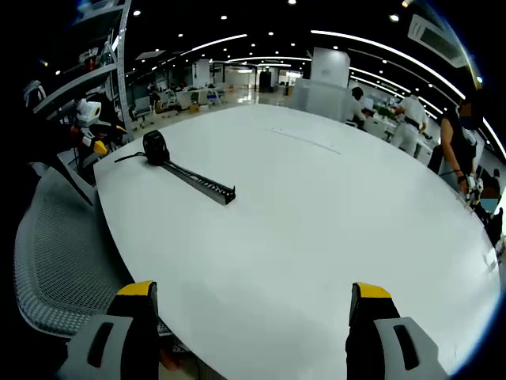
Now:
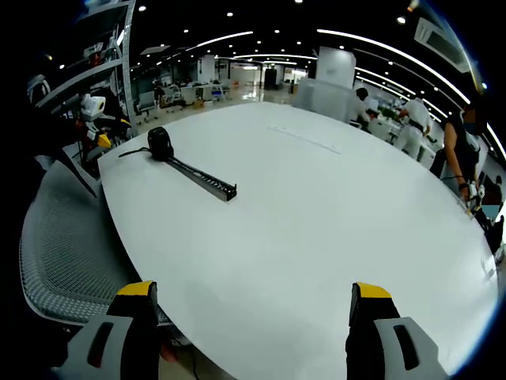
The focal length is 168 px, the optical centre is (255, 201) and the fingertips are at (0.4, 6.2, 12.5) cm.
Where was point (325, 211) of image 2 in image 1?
[327, 212]
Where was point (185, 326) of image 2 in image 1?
[183, 329]
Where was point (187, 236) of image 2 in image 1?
[185, 241]
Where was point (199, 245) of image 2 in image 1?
[197, 249]
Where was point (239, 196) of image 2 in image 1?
[238, 199]
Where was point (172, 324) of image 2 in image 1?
[172, 333]
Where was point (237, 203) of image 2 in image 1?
[236, 206]
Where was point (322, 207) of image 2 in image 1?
[323, 208]
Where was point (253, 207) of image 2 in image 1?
[252, 210]
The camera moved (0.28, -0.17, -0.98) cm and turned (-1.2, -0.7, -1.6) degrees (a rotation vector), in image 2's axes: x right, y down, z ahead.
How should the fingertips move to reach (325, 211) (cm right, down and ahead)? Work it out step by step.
Match in image 1: (327, 212)
Lens distortion: small
Without the rotation = (327, 212) rotated by (1.2, 0.7, 1.6) degrees = (329, 211)
Shift in x = 329 - 325 = 4 px, too small to triangulate
Depth: about 27.5 cm
Right of the camera: about 12.2 cm
Down from the camera: about 1.8 cm
Offset = (right, down, depth) - fingertips = (12.2, 1.8, 27.5) - (0.4, 6.2, 12.5) = (11.8, -4.4, 15.0) cm
Would closing now pinch that exact spot? no
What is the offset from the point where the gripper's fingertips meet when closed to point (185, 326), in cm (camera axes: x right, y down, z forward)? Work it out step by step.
Match in image 1: (183, 329)
Lens distortion: too large to triangulate
Depth: about 13.7 cm
Right of the camera: about -7.8 cm
Down from the camera: about 14.0 cm
Offset = (right, down, depth) - fingertips = (-7.8, 14.0, 13.7) - (0.4, 6.2, 12.5) = (-8.2, 7.8, 1.2) cm
Would closing now pinch that exact spot? no
